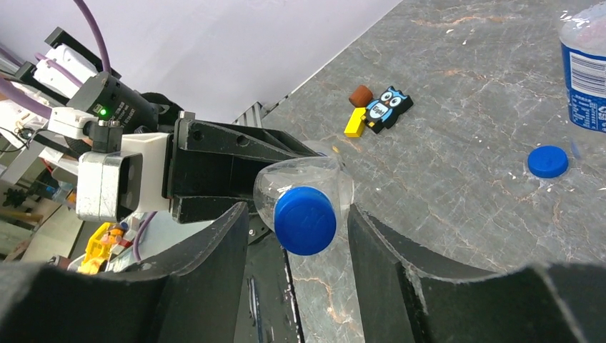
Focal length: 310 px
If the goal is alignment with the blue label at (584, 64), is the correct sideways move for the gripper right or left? right
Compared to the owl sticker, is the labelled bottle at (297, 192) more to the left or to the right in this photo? left
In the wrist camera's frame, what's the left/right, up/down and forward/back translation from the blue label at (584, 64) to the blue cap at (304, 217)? left 175 millimeters, down 88 millimeters and back 47 millimeters
